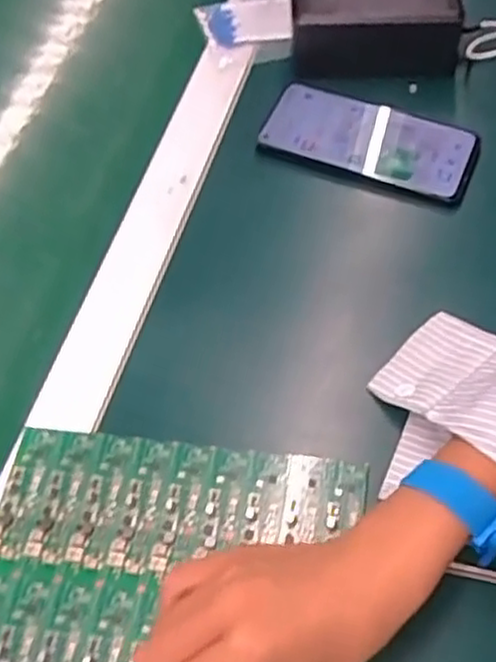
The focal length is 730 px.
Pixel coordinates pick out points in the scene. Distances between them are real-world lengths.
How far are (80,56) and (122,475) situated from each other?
34.7cm

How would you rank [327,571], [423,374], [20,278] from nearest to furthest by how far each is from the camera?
1. [327,571]
2. [423,374]
3. [20,278]

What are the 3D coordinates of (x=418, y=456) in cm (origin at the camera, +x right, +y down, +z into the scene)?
(9.7, 7.1, 40.0)

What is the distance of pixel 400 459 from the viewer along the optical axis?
40.2 cm

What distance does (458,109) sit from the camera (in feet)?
1.886

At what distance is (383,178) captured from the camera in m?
0.514

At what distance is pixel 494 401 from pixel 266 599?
6.14 inches

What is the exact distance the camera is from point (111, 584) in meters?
0.380

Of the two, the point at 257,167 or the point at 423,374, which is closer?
the point at 423,374

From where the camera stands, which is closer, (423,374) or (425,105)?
(423,374)

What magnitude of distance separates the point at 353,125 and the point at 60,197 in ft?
0.701

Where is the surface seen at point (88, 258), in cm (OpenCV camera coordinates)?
(-10.6, -4.8, 52.2)

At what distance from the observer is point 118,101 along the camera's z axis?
0.587 m

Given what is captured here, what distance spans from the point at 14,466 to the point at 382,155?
317 millimetres

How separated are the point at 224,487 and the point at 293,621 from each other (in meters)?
0.115

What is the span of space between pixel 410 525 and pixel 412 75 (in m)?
0.386

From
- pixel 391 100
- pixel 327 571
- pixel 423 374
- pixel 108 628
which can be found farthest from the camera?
pixel 391 100

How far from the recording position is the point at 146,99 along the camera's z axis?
1.955ft

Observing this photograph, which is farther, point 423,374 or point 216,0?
point 216,0

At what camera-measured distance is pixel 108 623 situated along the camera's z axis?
0.370 metres

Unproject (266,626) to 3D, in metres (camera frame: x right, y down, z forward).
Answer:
(0.008, 0.123, 0.295)

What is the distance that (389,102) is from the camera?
0.552 meters

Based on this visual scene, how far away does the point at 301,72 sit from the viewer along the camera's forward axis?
0.574 m
